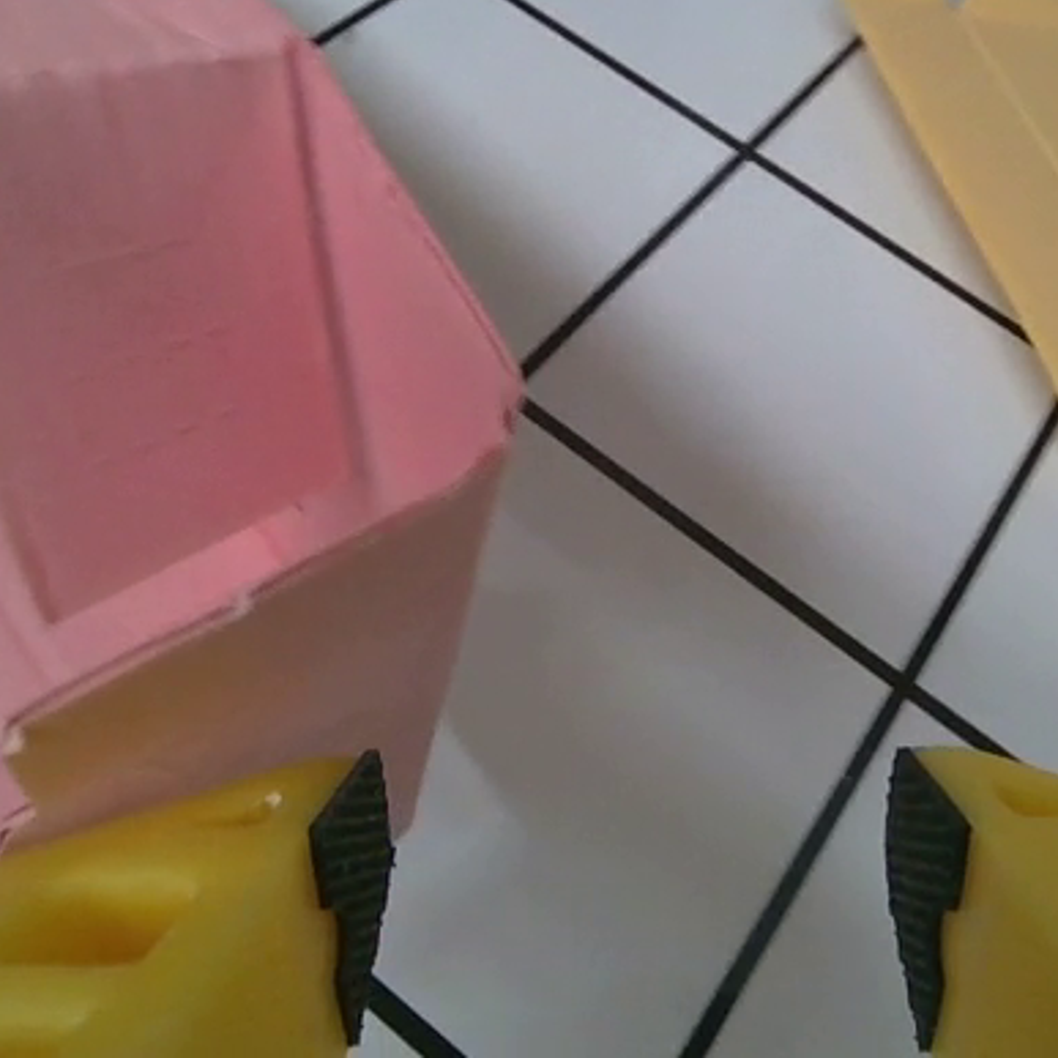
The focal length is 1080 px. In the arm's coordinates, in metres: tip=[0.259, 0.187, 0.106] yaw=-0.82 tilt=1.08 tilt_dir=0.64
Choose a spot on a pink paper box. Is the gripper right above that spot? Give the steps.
Pink paper box: at (132, 395)
Where the gripper would land: (513, 971)
Offset right in the picture ≈ -0.049 m
Offset up in the picture ≈ 0.035 m
Picture right, in the arm's axes = (cos(yaw), sin(yaw)) = (cos(-0.82), sin(-0.82)) = (0.682, -0.731)
Picture up, in the arm's axes = (-sin(yaw), cos(yaw)) = (0.731, 0.682)
Move = offset right * picture right + offset up * picture up = -0.049 * (0.682, -0.731) + 0.035 * (0.731, 0.682) = (-0.008, 0.060) m
Target = tip + move = (0.259, 0.187) + (-0.008, 0.060) = (0.251, 0.247) m
Distance to move = sqrt((-0.008)^2 + 0.060^2) = 0.061 m
Lined up (within 0.02 m)? 0.061 >= 0.02, so no
